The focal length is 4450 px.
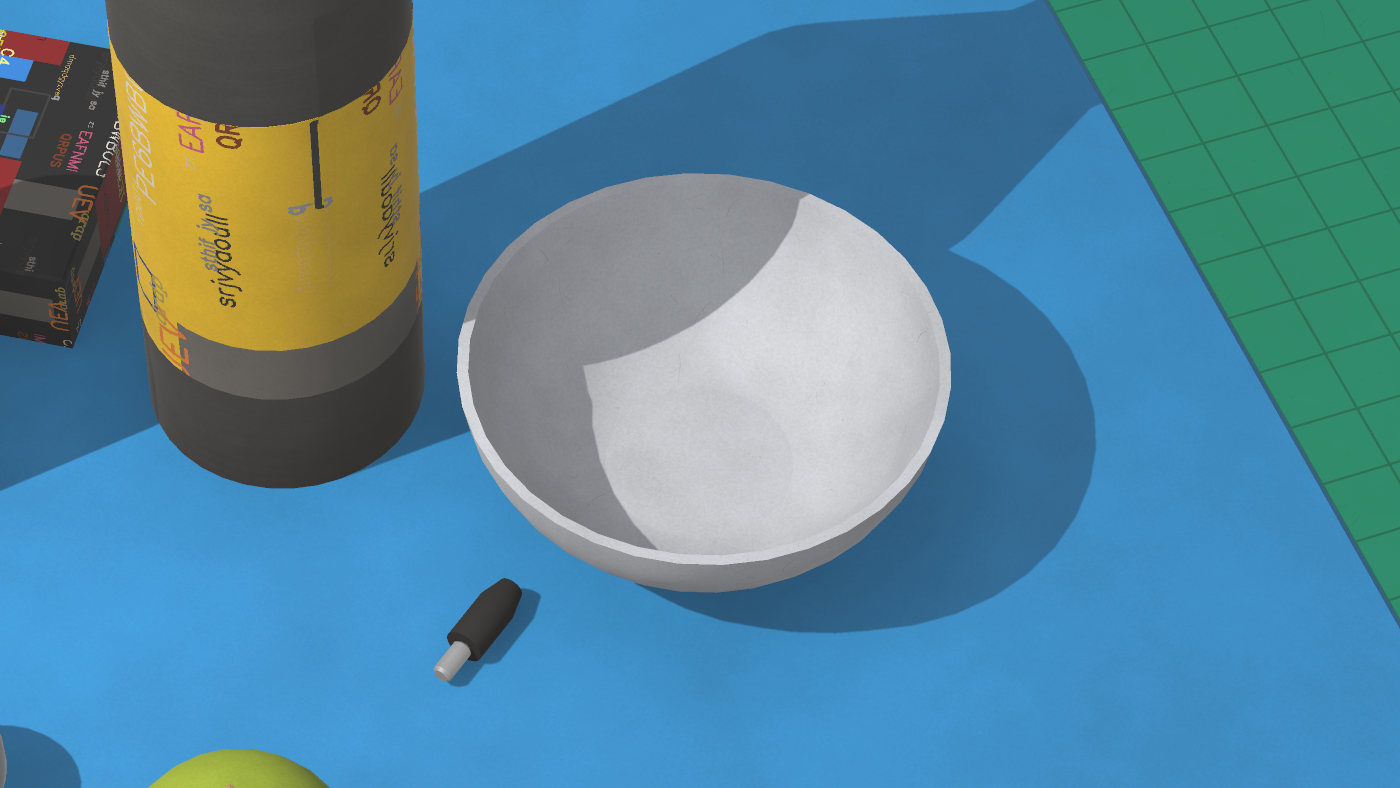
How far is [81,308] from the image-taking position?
1.24m

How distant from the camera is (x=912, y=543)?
120.3cm

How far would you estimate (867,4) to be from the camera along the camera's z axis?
4.336 ft

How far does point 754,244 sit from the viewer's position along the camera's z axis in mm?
1226

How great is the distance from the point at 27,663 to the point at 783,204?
23.8cm

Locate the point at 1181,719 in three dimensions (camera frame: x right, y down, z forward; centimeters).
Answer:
(12.7, 8.6, 117.1)

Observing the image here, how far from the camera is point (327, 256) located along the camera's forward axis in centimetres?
113.4

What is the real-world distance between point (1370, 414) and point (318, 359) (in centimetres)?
125.3

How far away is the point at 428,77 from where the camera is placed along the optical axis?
1299 millimetres

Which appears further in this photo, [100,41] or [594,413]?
[100,41]

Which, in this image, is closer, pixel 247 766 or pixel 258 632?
pixel 247 766

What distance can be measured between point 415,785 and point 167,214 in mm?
161

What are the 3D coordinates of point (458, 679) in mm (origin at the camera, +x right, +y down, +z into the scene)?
(-64, 75, 1172)

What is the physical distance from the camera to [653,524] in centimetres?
119.9

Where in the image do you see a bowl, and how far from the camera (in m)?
(703, 380), 1.229 m

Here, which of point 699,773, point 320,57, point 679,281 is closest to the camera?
point 320,57

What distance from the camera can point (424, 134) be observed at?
128.6 centimetres

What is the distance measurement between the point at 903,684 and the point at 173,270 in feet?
0.72
